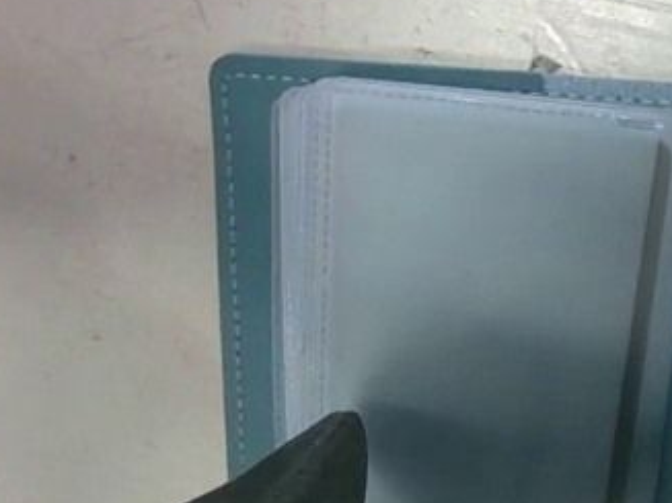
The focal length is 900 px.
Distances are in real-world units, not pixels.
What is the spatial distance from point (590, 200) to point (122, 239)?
0.315 ft

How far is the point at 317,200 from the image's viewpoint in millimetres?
155

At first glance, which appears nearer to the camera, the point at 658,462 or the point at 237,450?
the point at 658,462

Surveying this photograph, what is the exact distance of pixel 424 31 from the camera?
0.153 m

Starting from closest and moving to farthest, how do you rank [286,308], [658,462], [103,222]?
1. [658,462]
2. [286,308]
3. [103,222]

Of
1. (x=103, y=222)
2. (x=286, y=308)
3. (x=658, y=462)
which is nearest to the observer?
(x=658, y=462)

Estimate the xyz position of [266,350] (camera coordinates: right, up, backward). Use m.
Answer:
(-0.012, -0.019, -0.173)

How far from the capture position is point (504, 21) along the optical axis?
147 mm

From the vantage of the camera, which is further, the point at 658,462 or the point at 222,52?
the point at 222,52

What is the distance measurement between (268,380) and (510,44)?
0.077m

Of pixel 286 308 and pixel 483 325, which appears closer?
pixel 483 325

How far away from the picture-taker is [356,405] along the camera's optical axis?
0.517 ft

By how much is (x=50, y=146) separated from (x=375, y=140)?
0.074m

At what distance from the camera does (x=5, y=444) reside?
211 millimetres

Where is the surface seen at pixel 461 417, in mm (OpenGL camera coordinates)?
(21, -28, -148)

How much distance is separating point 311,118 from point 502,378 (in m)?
0.053

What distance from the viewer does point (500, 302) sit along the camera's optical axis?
0.461ft

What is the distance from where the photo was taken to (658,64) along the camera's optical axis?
0.451 ft

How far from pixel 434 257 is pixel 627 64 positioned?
0.044 metres

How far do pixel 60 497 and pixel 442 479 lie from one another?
0.096 meters

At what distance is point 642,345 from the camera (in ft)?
0.435

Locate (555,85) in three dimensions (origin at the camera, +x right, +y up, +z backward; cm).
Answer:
(3.6, 2.7, -14.5)

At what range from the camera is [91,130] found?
184 mm
